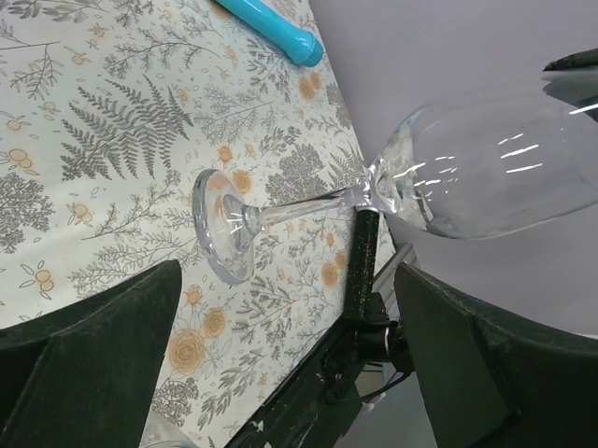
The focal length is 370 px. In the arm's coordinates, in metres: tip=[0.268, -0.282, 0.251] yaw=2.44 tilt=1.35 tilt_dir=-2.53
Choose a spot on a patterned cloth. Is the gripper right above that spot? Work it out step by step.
Patterned cloth: at (129, 97)
Where the gripper would land: (72, 313)
Offset right in the picture ~ 0.007 m
Offset up in the picture ~ 0.210 m
Picture right, in the arm's axes = (cos(yaw), sin(yaw)) = (cos(2.44), sin(2.44)) = (-0.764, 0.645)
Picture up, in the arm's axes = (-sin(yaw), cos(yaw)) = (-0.645, -0.764)
Move = offset right * picture right + offset up * picture up = 0.007 * (-0.764, 0.645) + 0.210 * (-0.645, -0.764) = (-0.141, -0.156) m
New position = tip + move = (0.268, -0.282) + (-0.141, -0.156) = (0.127, -0.438) m
Length of the move = sqrt((-0.141)**2 + (-0.156)**2) = 0.210 m
Lined up (within 0.02 m)? 0.210 >= 0.02, so no
